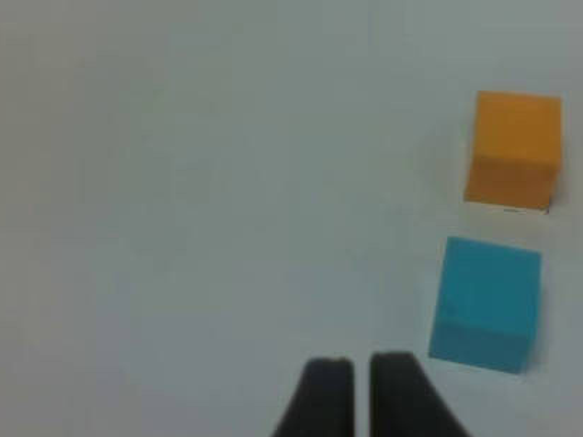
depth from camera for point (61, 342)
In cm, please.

38.6 centimeters

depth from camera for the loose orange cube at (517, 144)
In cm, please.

39.1 centimeters

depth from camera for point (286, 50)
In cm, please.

48.0 centimeters

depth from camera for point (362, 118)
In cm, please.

45.1 centimeters

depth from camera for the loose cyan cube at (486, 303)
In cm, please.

35.1 centimeters

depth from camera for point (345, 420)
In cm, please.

9.9 centimeters

